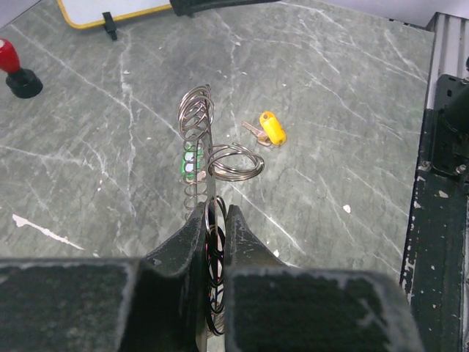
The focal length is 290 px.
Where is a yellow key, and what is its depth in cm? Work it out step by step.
Pixel: (271, 125)
Edge pixels: (263, 112), (281, 143)
Size in the image = √((281 − 263)² + (143 − 112)²) = 36 px
Real size ≈ 4.8 cm
Distance from the camera = focal length × real size ÷ size in the image = 290 × 4.8 ÷ 36 = 38.7 cm
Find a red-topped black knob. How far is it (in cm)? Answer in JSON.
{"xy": [23, 82], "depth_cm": 40.7}
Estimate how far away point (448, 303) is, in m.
0.298
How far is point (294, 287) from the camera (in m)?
0.033
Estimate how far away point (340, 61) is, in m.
0.482
